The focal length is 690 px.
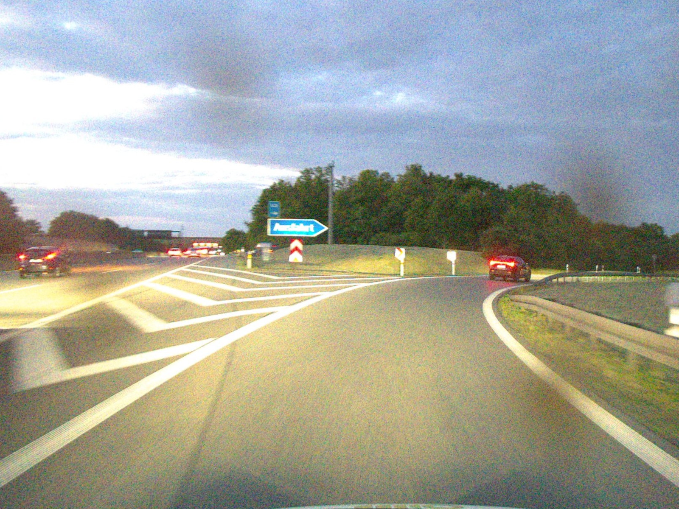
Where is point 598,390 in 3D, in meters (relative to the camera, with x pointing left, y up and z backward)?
(-3.02, -1.52, -7.87)

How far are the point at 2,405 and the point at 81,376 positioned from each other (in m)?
1.38

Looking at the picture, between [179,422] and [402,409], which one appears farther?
[402,409]

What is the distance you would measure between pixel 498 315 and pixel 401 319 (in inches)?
141

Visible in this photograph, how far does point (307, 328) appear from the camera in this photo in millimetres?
12650

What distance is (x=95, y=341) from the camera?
11.0 meters

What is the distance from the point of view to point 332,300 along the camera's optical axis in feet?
63.2

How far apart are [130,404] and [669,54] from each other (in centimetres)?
636

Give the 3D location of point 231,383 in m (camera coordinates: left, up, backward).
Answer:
(1.18, -1.36, -7.64)

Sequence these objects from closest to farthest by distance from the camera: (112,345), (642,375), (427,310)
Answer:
1. (642,375)
2. (112,345)
3. (427,310)

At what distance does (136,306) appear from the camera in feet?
53.4

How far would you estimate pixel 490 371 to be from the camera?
348 inches

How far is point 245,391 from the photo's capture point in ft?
23.2

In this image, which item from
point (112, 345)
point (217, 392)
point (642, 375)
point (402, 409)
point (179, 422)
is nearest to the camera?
point (179, 422)

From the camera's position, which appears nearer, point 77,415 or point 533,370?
point 77,415

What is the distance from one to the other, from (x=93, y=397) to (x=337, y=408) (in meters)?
2.40

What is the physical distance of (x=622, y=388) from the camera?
26.6ft

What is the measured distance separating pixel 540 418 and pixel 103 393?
169 inches

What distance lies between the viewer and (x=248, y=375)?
7969mm

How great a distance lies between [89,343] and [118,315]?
13.8 ft

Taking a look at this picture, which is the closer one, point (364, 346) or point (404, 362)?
point (404, 362)

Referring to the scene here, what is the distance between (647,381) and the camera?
8.28 metres

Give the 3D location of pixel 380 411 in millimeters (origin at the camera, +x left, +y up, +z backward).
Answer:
(-393, -1453, -6654)
